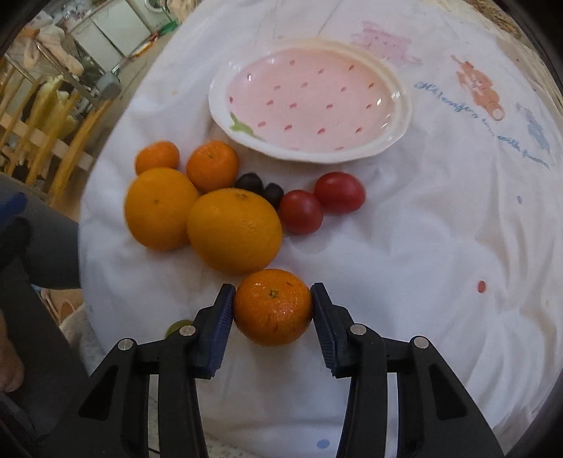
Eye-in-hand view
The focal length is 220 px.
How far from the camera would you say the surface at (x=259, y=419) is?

Estimated at 4.6 inches.

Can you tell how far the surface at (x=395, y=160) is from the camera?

The camera is 6.2 inches from the surface at (x=395, y=160).

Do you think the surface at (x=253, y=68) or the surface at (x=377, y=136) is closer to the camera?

The surface at (x=377, y=136) is closer to the camera.

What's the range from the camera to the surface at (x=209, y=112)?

It's about 7.4 inches away.

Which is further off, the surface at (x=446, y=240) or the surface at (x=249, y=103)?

Probably the surface at (x=249, y=103).

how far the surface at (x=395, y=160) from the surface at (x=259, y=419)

About 9.2 inches, straight-line.

